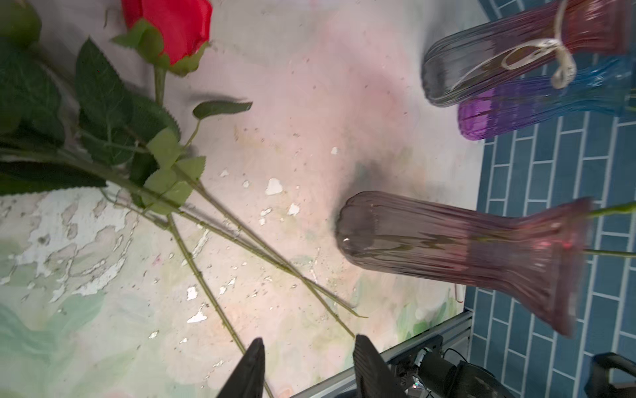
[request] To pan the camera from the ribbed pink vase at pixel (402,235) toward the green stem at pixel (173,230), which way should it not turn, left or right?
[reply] right
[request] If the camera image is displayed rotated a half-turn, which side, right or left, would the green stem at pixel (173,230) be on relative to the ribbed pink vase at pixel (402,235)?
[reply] right
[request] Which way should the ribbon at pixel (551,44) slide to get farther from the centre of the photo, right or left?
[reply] right
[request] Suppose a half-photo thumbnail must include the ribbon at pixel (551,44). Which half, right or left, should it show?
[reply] right
